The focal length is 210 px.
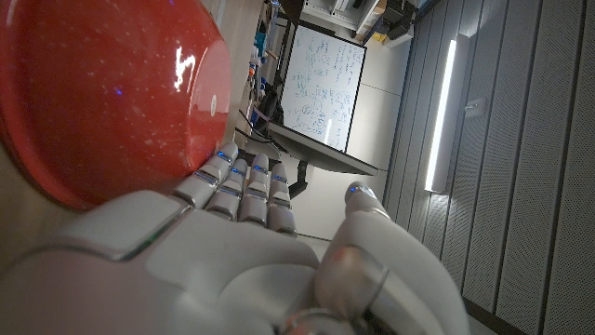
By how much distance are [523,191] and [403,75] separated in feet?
5.60

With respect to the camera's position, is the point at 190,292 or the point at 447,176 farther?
the point at 447,176

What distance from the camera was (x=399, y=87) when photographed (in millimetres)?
2419

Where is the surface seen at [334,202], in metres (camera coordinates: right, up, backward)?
(0.465, -0.314, -2.347)

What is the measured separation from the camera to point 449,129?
167.7cm

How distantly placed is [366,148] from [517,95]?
4.046 ft

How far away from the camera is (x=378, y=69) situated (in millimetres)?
2391

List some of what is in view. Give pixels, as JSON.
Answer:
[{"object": "overturned red bowl", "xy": [102, 84]}]

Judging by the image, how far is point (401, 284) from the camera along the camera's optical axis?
0.04 meters

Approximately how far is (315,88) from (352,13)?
3.116ft

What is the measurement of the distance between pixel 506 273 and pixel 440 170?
28.87 inches

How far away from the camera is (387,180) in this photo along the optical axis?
2400 millimetres

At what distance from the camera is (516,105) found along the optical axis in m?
1.28

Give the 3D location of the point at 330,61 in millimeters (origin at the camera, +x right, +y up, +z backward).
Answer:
(380, 1051, -2117)

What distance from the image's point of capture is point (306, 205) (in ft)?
7.61

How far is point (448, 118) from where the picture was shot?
1.68 metres

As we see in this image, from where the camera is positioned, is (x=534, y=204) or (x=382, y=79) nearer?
(x=534, y=204)

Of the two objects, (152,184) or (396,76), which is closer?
(152,184)
